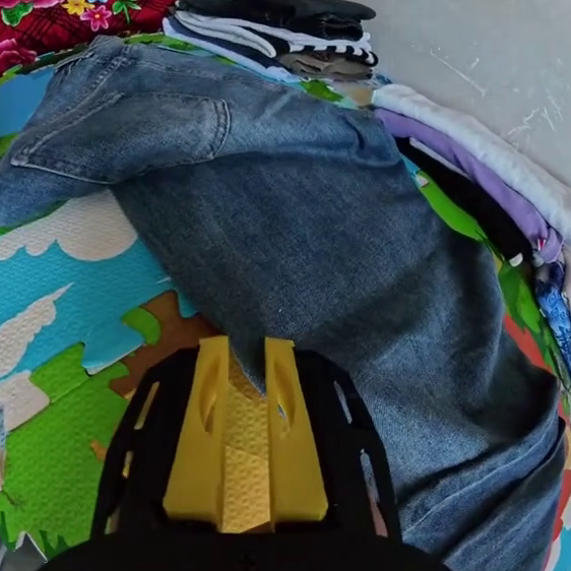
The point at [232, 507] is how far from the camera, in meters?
0.143 m from the camera.
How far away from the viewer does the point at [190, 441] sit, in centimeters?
That's 6.5 cm.
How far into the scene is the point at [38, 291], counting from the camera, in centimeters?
The depth is 17.4 cm.
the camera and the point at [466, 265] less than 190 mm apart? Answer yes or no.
No.
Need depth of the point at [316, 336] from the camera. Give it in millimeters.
It's about 215 mm away.
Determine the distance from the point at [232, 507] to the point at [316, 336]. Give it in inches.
Around 5.4 in, point to point.
